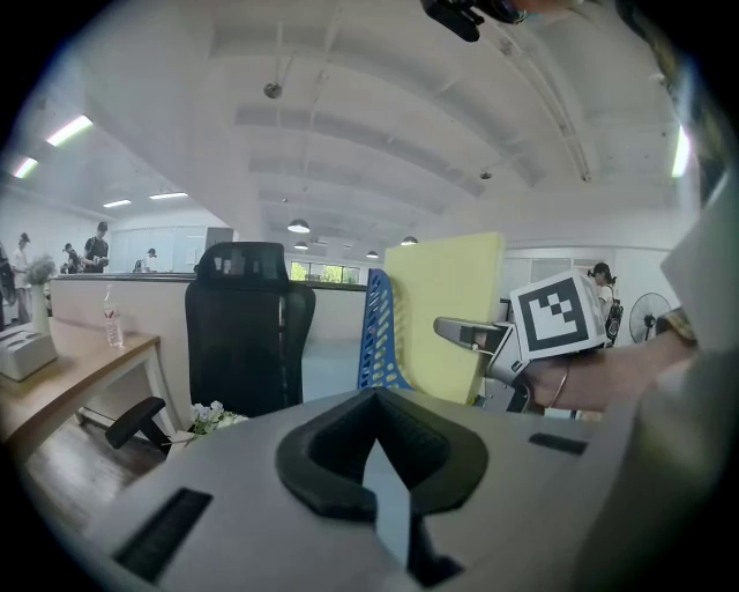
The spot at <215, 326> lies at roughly 0.495 meters from the camera.
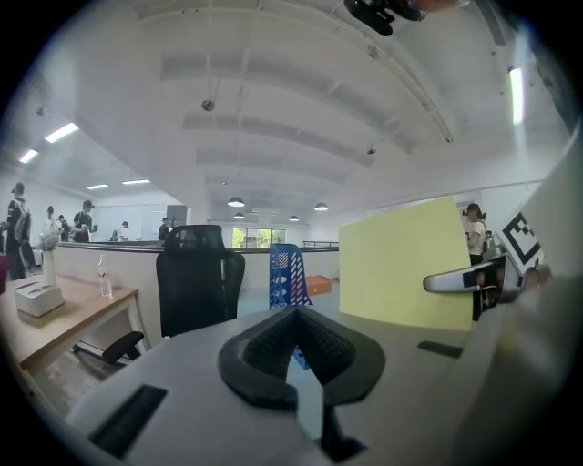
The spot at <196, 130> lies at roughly 2.419 meters from the camera.
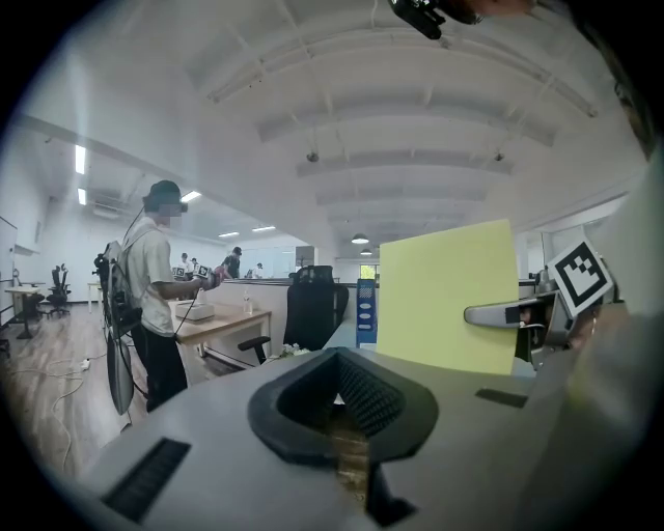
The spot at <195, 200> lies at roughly 3.499 meters from the camera.
